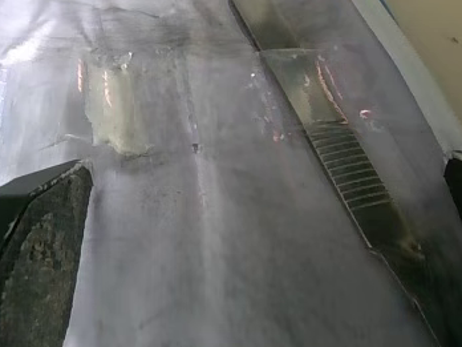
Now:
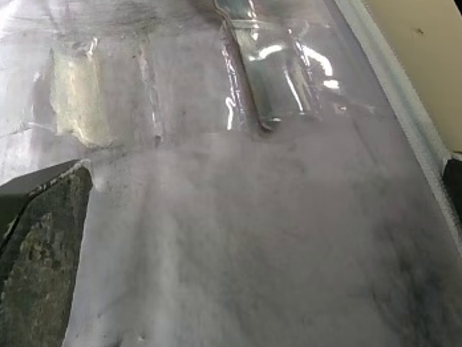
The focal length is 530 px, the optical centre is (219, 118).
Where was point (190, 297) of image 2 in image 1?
[237, 311]
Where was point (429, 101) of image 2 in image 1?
out of view
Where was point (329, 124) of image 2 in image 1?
[370, 133]
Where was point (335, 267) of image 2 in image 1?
[385, 278]
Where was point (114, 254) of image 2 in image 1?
[158, 269]
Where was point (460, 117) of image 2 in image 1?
out of view
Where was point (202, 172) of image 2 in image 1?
[243, 184]
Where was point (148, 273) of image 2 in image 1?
[192, 287]
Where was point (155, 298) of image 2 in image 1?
[202, 312]
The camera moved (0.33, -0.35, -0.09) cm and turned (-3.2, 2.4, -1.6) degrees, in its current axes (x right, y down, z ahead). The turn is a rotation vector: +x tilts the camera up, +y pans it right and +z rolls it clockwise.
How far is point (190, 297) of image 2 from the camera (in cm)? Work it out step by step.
In image 1: (237, 311)
Lens distortion: small
With the camera's turn undone = (237, 311) rotated by (3.2, -2.4, 1.6) degrees = (210, 278)
Shift in x = 210 − 190 = 20 px
Pixels from centre = 210 − 219 = -9 px
Depth = (focal length × move right − pixels from centre × move ahead) / shift = (530 × 0.33 − (-9) × (-0.09)) / 20 = (174.9 − 0.81) / 20 = 174.09 / 20 = 8.7 cm
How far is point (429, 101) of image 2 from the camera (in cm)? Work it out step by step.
In image 1: out of view, so can't triangulate
Estimated depth ≈ 12.6 cm
